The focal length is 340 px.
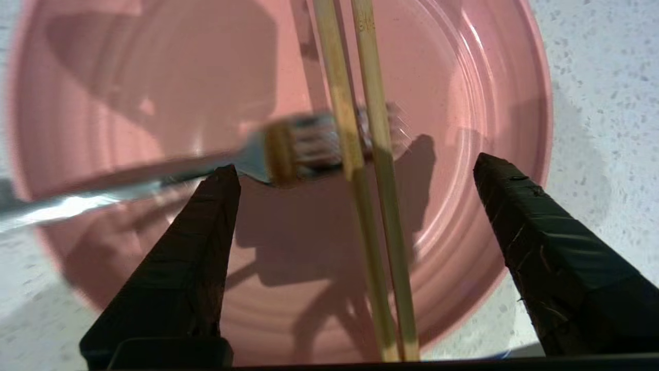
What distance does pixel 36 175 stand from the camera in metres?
0.151

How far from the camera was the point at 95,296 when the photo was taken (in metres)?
0.159

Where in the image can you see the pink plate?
[463, 77]
